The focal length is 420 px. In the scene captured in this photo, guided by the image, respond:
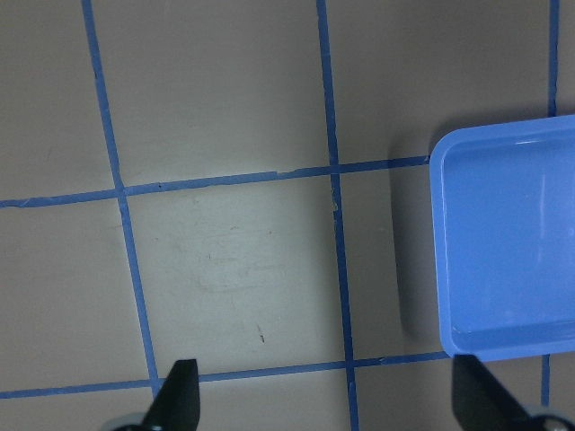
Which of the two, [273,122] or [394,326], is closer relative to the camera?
[273,122]

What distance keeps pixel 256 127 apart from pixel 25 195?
272mm

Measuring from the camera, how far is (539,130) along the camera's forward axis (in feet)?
1.393

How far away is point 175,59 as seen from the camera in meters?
0.441

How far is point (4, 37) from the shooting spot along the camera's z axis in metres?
0.436

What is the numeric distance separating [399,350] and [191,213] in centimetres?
29.7

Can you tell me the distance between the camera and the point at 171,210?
47.3cm

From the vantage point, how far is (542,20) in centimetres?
43.3

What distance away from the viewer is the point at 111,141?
1.501 feet

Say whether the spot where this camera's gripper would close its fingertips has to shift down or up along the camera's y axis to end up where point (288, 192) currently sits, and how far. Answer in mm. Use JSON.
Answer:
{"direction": "up", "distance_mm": 85}

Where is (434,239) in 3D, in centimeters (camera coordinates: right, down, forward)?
(15.4, 2.4, 44.5)

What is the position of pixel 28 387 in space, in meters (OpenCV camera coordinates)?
(-0.325, 0.212, 0.515)

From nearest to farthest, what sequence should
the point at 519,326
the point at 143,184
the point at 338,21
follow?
1. the point at 338,21
2. the point at 143,184
3. the point at 519,326

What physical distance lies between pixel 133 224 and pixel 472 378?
0.421 m

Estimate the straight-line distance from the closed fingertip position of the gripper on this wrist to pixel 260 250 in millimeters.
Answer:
325

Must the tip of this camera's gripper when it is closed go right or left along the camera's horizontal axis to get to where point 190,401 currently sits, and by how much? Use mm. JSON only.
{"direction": "left", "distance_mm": 44}

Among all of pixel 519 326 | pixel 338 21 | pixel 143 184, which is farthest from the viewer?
pixel 519 326

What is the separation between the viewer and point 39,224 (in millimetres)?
475

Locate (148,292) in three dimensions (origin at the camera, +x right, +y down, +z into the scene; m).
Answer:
(-0.166, 0.089, 0.491)

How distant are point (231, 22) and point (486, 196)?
335 millimetres

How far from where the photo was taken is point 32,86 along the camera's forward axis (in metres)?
0.446

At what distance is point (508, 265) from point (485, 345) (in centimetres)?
9.6

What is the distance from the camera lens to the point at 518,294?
49.1 cm

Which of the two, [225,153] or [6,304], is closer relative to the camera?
[225,153]

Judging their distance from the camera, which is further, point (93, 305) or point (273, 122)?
point (93, 305)

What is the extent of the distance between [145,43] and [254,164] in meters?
0.170

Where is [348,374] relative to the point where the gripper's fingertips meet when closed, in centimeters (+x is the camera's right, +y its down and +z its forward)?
(5.9, 13.6, 35.2)
